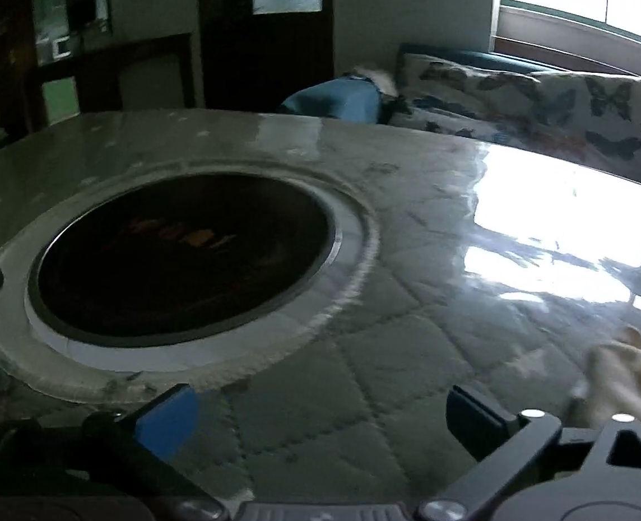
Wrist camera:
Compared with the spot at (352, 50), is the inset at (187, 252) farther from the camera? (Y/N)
N.
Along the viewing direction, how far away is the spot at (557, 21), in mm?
1775
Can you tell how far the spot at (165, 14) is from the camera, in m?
2.119
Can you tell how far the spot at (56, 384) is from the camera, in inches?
6.5
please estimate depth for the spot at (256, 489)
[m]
0.131
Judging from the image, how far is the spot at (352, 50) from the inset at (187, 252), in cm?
190.4
